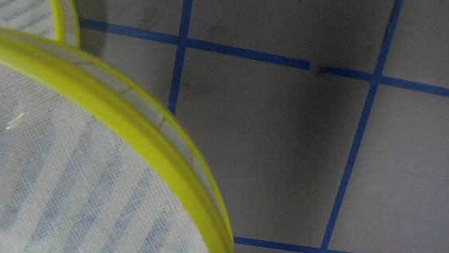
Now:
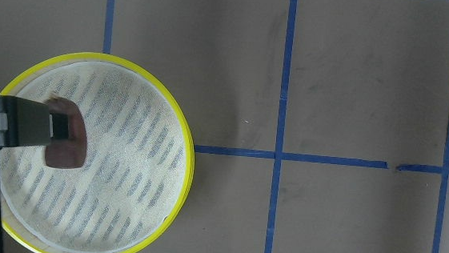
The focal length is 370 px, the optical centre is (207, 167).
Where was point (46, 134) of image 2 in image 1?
moved
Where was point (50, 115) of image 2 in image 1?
moved
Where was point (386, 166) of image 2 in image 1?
[308, 67]
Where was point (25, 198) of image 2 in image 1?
out of view
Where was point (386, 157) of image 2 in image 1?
[309, 56]
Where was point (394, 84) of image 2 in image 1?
out of view
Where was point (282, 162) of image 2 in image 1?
[187, 50]
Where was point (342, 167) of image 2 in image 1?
[256, 63]
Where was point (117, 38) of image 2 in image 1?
out of view
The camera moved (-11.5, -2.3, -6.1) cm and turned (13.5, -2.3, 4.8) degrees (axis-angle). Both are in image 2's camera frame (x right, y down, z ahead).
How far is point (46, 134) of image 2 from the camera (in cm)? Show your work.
In image 1: it moved, so can't triangulate
Depth ≈ 24.2 cm
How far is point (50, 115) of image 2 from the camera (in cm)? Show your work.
In image 1: it moved, so can't triangulate
Depth ≈ 25.9 cm
